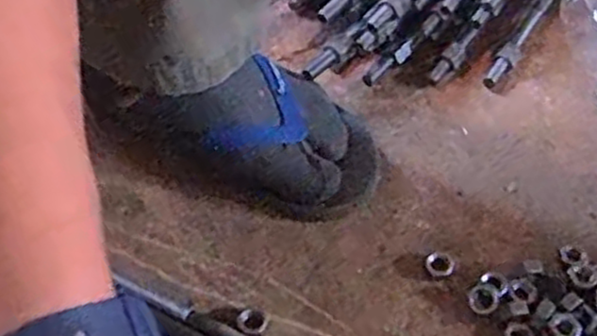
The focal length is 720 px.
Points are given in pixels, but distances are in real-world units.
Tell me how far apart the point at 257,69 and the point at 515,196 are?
21.6cm

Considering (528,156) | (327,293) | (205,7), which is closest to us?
(205,7)

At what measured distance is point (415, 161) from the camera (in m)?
0.555

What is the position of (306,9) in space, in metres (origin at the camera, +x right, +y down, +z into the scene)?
(0.007, -0.145, 0.657)

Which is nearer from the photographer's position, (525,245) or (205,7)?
(205,7)

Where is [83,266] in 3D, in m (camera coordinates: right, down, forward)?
(-0.070, 0.032, 0.249)

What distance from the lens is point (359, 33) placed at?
1.866 ft

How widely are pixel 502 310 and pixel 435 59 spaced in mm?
235

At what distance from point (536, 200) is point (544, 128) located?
7.7cm

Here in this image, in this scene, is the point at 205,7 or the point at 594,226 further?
the point at 594,226

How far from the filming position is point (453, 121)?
577mm

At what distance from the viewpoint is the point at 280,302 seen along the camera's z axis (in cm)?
48.9

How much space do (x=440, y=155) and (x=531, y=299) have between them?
0.143 meters

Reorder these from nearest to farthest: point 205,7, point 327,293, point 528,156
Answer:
point 205,7 < point 327,293 < point 528,156

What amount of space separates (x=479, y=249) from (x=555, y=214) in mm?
66

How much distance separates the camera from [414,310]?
477 millimetres

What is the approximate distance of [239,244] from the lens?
515mm

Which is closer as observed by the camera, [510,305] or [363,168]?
[510,305]

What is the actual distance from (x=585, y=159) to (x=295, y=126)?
0.232 m

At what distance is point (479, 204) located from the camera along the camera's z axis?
529 millimetres

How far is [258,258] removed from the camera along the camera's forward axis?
1.668ft

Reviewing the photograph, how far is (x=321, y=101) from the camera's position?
0.560m

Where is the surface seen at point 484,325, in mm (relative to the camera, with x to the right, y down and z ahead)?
(120, 102, 461)
